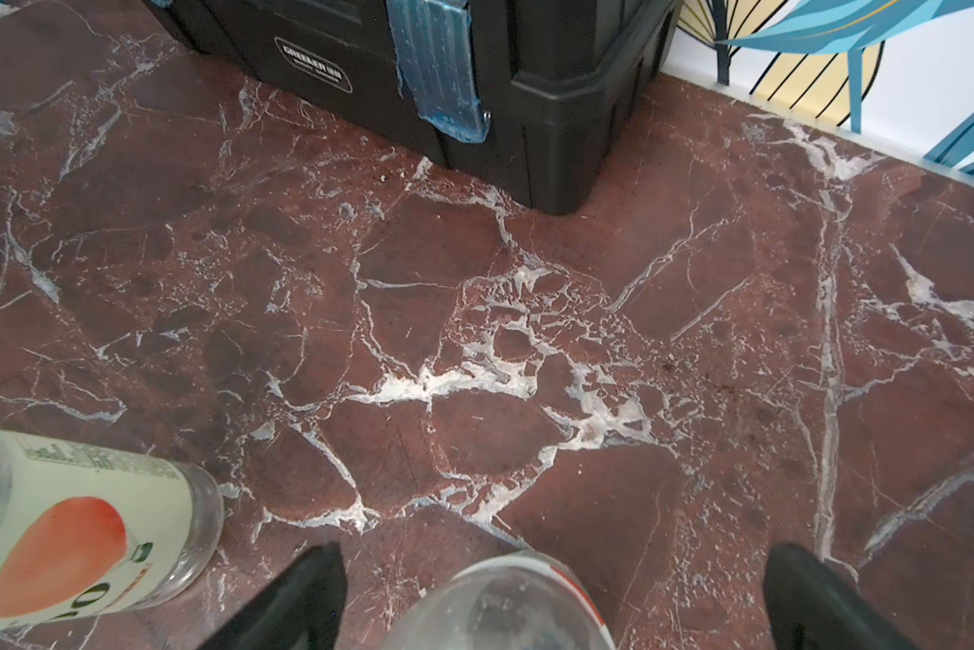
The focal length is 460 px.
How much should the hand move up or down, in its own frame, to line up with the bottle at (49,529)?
50 millimeters down
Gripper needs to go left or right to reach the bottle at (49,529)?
Left
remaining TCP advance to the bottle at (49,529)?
Roughly 48 millimeters
